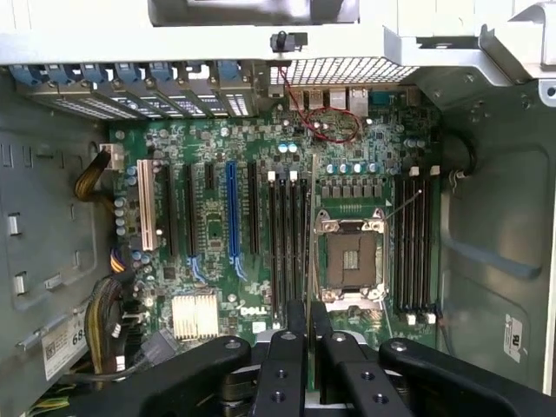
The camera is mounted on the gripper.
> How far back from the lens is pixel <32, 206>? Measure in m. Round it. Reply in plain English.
The z-distance from the camera to pixel <32, 206> is 0.23 meters.
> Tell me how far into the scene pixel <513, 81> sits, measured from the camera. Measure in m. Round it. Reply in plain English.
Relative to the camera, pixel <513, 81> sits at a depth of 0.20 meters.
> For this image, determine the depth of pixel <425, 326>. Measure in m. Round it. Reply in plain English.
The depth of pixel <425, 326> is 0.36 meters.
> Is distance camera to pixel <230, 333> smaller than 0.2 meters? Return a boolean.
false
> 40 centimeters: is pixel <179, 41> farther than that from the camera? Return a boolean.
false
